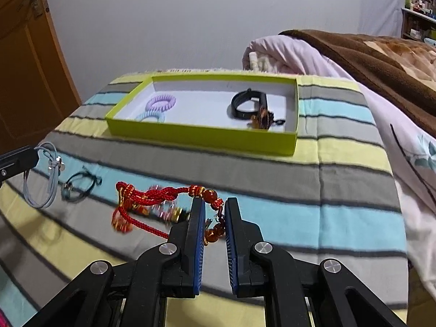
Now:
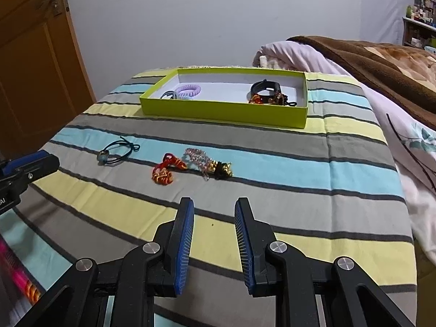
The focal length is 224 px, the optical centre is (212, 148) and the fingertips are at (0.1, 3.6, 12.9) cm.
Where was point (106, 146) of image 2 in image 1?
[70, 176]
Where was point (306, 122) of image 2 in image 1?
[295, 147]
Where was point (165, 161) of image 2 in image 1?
[126, 202]
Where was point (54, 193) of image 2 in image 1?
[21, 230]
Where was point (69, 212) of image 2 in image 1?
[34, 255]
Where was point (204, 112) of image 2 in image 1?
[174, 134]
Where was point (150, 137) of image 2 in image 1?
[115, 167]
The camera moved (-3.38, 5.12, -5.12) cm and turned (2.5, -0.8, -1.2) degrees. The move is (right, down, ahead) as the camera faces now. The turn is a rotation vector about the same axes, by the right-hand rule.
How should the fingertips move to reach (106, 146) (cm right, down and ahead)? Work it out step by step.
Same point in image 1: (70, 176)
Lens distortion: too large to triangulate
Estimated depth ≈ 31.7 cm
Right of the camera ≈ -16.3 cm
Down from the camera ≈ -0.4 cm
Offset = (right, down, depth) - fingertips = (-16.3, -0.4, 31.7) - (0.1, 3.6, 12.9) = (-16.4, -4.0, 18.8) cm
Between the fingers? no
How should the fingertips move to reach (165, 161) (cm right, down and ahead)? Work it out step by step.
Same point in image 1: (126, 202)
Lens distortion: too large to triangulate
Estimated depth ≈ 27.2 cm
Right of the camera = (x - centre x) · depth / focal length = (165 - 212) · 27.2 / 224 = -5.7 cm
Down from the camera = (y - centre y) · depth / focal length = (161 - 148) · 27.2 / 224 = 1.6 cm
Offset = (right, down, depth) - fingertips = (-5.7, 1.6, 27.2) - (0.1, 3.6, 12.9) = (-5.8, -2.0, 14.3) cm
Between the fingers? no
